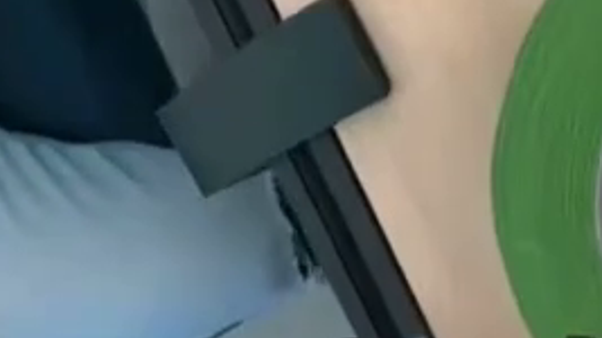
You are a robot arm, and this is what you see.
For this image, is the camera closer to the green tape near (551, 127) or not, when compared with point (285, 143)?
yep

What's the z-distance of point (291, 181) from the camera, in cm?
Roughly 18.1 cm.

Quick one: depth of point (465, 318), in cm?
It's 17.2 cm away.

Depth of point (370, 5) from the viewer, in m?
That's 0.163 m.

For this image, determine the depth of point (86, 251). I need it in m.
Depth: 0.299 m.

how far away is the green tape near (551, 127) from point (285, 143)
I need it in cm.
Just about 6.6 cm.

